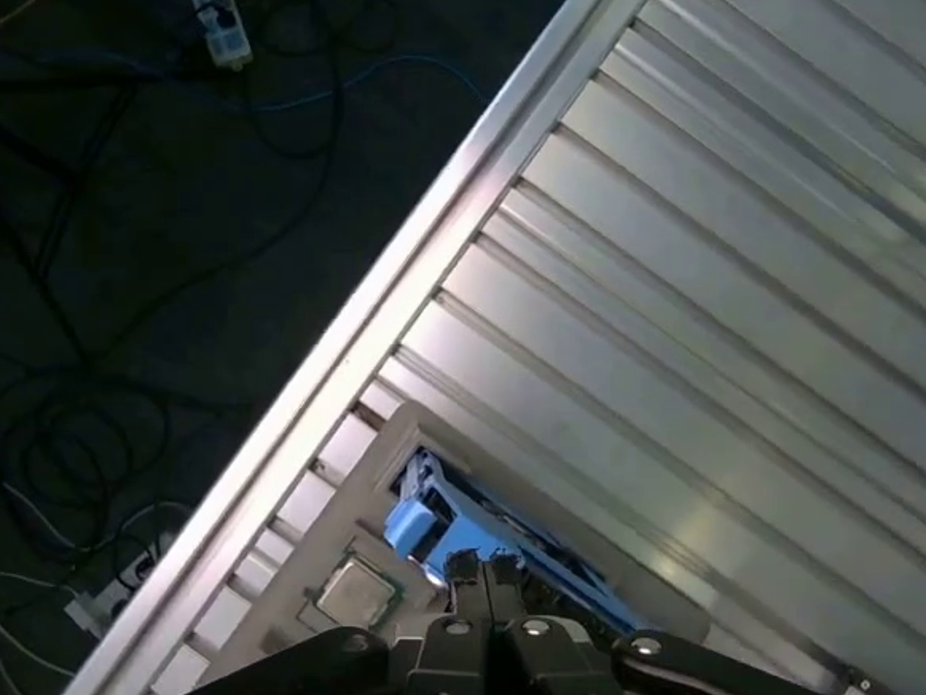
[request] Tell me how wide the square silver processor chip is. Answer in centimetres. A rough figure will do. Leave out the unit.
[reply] 3
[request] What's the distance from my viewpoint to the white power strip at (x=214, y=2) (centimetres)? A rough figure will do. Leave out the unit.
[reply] 112
